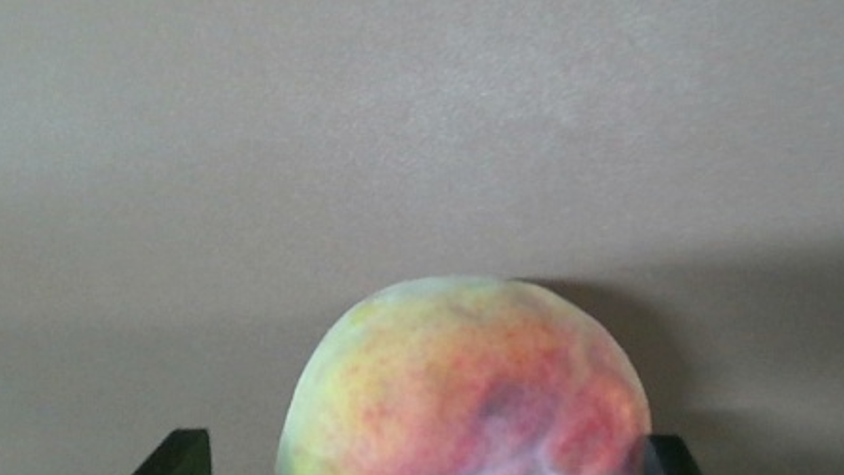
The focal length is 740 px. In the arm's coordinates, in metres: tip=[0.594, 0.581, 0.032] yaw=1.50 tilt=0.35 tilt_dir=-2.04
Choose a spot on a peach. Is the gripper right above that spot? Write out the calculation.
Peach: at (462, 439)
Where the gripper would land: (433, 451)
Error right in the picture: about 0.017 m
Error up in the picture: about 0.013 m
Picture right, in the arm's axes = (cos(yaw), sin(yaw)) = (cos(1.50), sin(1.50)) = (0.071, 0.997)
Picture up, in the arm's axes = (-sin(yaw), cos(yaw)) = (-0.997, 0.071)
Move = error right * picture right + error up * picture up = 0.017 * (0.071, 0.997) + 0.013 * (-0.997, 0.071) = (-0.012, 0.018) m
Target = tip + move = (0.594, 0.581) + (-0.012, 0.018) = (0.582, 0.599) m
Length of the move = sqrt((-0.012)^2 + 0.018^2) = 0.022 m
Lined up (within 0.02 m)? 0.022 >= 0.02, so no
